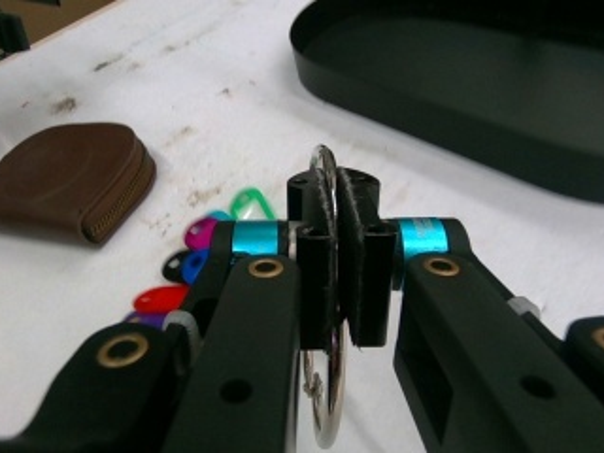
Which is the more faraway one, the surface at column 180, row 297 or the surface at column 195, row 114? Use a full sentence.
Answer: Out of the surface at column 180, row 297 and the surface at column 195, row 114, the one further from the camera is the surface at column 195, row 114.
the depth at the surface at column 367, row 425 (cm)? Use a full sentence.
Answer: The distance between the lens and the surface at column 367, row 425 is 15.2 cm.
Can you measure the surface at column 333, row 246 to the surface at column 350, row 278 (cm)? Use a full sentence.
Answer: Taking depth into account, the surface at column 333, row 246 and the surface at column 350, row 278 are 1.0 cm apart.
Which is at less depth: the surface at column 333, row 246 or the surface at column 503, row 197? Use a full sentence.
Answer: The surface at column 333, row 246 and the surface at column 503, row 197 differ in depth, and the closer of them is the surface at column 333, row 246.
